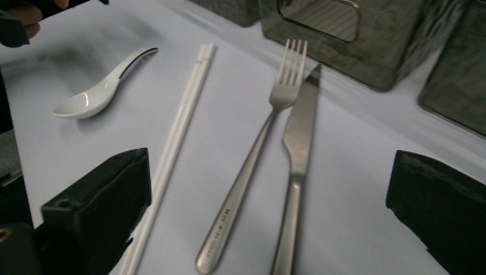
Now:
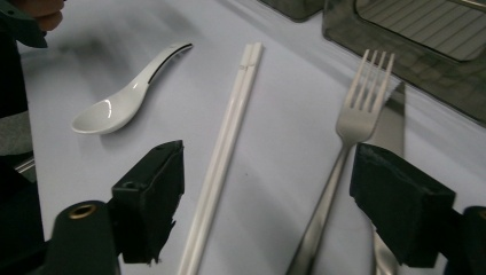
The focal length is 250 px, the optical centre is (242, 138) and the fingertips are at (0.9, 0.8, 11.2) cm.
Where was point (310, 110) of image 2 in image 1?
[250, 89]
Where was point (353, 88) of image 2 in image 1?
[281, 70]
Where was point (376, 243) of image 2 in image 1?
[292, 167]
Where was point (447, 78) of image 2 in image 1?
[341, 55]
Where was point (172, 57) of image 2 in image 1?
[140, 58]
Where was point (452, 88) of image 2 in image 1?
[352, 65]
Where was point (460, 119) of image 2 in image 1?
[359, 87]
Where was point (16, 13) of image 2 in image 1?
[4, 15]
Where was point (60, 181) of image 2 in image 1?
[41, 161]
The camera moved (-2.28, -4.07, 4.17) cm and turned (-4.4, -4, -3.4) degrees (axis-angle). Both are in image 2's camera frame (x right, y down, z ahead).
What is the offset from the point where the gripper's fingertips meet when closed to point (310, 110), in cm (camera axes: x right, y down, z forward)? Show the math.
In image 1: (250, 89)
Lens distortion: small
With the camera's turn undone = (250, 89) rotated by (4.4, 4, 3.4) degrees = (271, 70)
Shift in y = 70 - 110 = -40 px
Pixels from centre = 70 - 138 = -68 px
Depth = (focal length * move down - pixels from centre * move ahead) / shift = (250 * (-4.07) - (-68) * 4.17) / (-40) = (-1017.5 - (-283.56)) / (-40) = -733.94 / (-40) = 18.3 cm
Right of the camera = (x - centre x) * depth / focal length = (310 - 242) * 18.3 / 250 = 5.0 cm
Down from the camera = (y - centre y) * depth / focal length = (110 - 138) * 18.3 / 250 = -2.0 cm
Offset = (right, down, depth) - fingertips = (5.0, -2.0, 18.3) - (0.9, 0.8, 11.2) = (4.1, -2.8, 7.1) cm
Between the fingers? no
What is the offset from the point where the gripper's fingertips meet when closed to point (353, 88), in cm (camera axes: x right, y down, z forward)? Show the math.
In image 1: (281, 70)
Lens distortion: small
With the camera's turn undone = (281, 70) rotated by (4.4, 4, 3.4) degrees = (305, 51)
Shift in x = 305 - 353 = -48 px
Pixels from centre = 305 - 242 = 63 px
Depth = (focal length * move right - pixels from centre * move ahead) / shift = (250 * (-2.28) - 63 * 4.17) / (-48) = (-570 - 262.71) / (-48) = -832.71 / (-48) = 17.3 cm
Right of the camera = (x - centre x) * depth / focal length = (353 - 242) * 17.3 / 250 = 7.7 cm
Down from the camera = (y - centre y) * depth / focal length = (88 - 138) * 17.3 / 250 = -3.5 cm
Offset = (right, down, depth) - fingertips = (7.7, -3.5, 17.3) - (0.9, 0.8, 11.2) = (6.8, -4.3, 6.1) cm
Between the fingers? no
